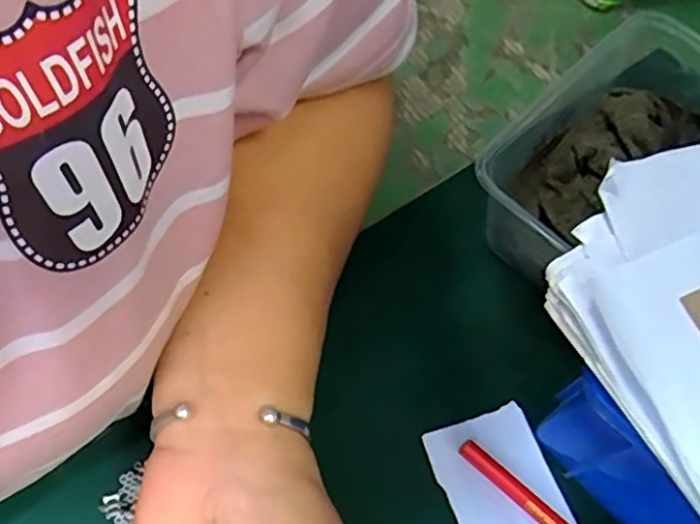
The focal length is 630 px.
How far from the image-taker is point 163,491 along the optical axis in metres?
0.205

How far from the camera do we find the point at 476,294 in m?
0.353

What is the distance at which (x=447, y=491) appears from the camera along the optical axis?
0.967ft

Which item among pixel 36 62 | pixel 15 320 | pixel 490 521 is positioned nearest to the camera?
pixel 36 62

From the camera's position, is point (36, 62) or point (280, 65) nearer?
point (36, 62)

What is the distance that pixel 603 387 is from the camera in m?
0.230

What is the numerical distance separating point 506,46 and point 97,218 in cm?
176.7

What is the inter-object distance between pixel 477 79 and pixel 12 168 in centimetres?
156.9

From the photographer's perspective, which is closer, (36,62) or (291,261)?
(36,62)

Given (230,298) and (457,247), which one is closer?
(230,298)

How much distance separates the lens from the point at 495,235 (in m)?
0.359

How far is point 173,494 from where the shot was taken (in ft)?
0.667

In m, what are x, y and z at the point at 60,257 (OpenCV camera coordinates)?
(-0.075, -0.001, 0.156)

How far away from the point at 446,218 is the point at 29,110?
25.9 centimetres

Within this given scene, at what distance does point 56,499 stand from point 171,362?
0.104 meters

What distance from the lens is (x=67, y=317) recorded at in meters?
0.168

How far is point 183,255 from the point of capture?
0.209 meters

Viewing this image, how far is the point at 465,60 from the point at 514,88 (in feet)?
0.476

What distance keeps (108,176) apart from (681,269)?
20.2cm

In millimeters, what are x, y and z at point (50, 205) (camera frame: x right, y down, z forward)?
(-73, -14, 148)

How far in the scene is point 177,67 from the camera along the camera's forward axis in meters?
0.168

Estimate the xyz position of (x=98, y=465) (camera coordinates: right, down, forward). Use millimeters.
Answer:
(-118, 95, 275)

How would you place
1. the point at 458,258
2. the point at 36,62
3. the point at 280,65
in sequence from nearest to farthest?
the point at 36,62 → the point at 280,65 → the point at 458,258
